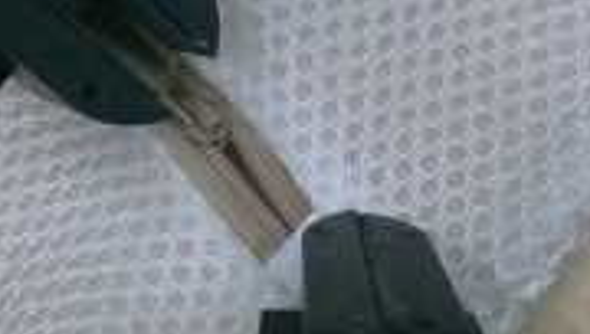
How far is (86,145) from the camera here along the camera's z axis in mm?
120

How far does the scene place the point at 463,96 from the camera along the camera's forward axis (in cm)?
11.4

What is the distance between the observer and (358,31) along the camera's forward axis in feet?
0.39

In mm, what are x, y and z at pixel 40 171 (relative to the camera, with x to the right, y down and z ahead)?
(-43, 1, 121)

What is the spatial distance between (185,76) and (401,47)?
3.5 centimetres

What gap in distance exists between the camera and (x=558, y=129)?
0.11 meters

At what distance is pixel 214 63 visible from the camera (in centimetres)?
12.0

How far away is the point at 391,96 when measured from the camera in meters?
0.12

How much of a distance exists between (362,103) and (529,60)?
0.03 metres

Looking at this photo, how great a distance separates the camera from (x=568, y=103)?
0.365 feet

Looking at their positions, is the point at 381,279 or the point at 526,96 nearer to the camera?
the point at 381,279

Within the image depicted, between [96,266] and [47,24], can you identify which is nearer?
[47,24]

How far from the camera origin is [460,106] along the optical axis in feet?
0.37

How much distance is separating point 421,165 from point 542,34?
0.092 feet

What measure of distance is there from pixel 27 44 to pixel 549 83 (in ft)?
0.25

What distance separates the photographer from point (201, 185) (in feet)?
0.38

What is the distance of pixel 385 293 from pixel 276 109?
1.92 inches

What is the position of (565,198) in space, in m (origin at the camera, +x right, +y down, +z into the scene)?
(0.041, 0.005, 0.108)

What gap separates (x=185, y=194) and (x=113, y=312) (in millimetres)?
22

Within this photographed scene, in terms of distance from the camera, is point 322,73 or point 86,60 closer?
point 86,60

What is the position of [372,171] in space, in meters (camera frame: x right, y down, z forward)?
(0.012, 0.001, 0.113)
